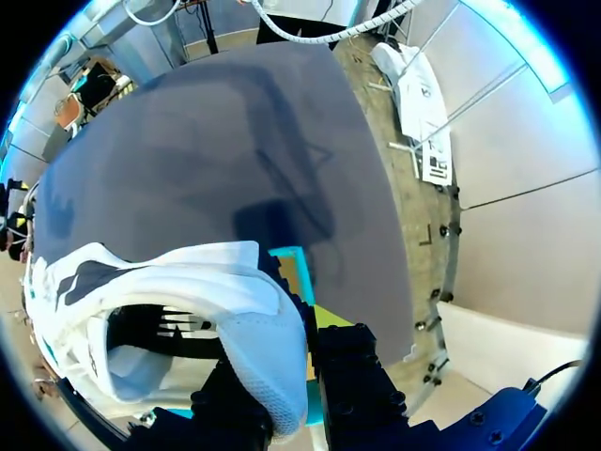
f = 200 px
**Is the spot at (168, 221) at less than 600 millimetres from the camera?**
Yep

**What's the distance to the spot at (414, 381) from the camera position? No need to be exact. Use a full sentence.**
In this image, the depth of the spot at (414, 381) is roughly 1100 millimetres.

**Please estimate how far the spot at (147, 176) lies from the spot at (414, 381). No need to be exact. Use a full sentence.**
As the crow flies, the spot at (147, 176) to the spot at (414, 381) is 2093 millimetres.

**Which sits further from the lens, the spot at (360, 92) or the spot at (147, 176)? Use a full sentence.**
In this photo, of the spot at (147, 176) and the spot at (360, 92), the more distant one is the spot at (360, 92).

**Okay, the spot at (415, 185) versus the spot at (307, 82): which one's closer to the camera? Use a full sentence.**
Of the two, the spot at (415, 185) and the spot at (307, 82), the one nearest the camera is the spot at (307, 82).

